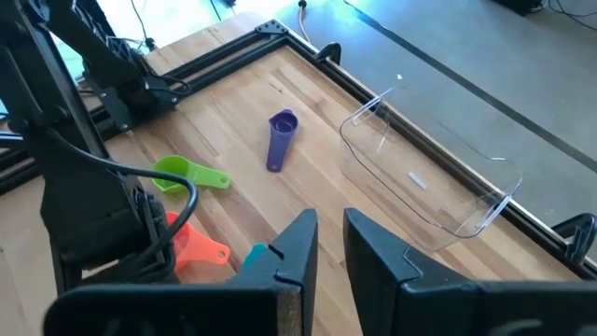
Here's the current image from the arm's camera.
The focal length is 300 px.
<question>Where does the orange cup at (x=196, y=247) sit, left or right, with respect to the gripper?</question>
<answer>left</answer>
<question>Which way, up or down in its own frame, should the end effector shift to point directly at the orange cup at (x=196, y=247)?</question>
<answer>down</answer>
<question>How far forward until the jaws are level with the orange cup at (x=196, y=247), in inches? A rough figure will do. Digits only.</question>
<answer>11</answer>
